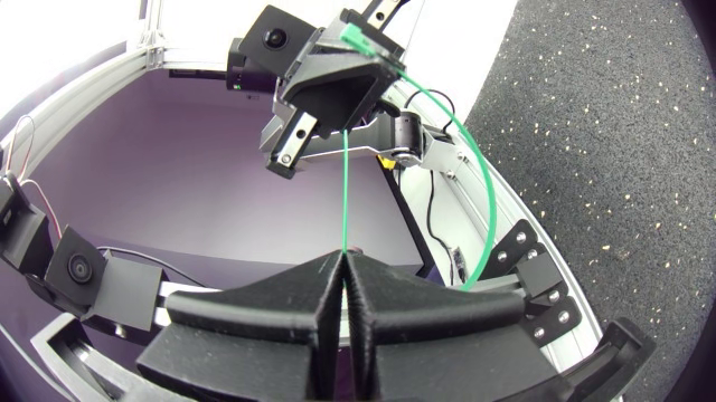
the spot at (427, 222) camera distance:
52.3 centimetres
the spot at (538, 179) compared to the spot at (257, 111), nearer:
The spot at (538, 179)
the spot at (548, 87) camera distance:
24.8 centimetres
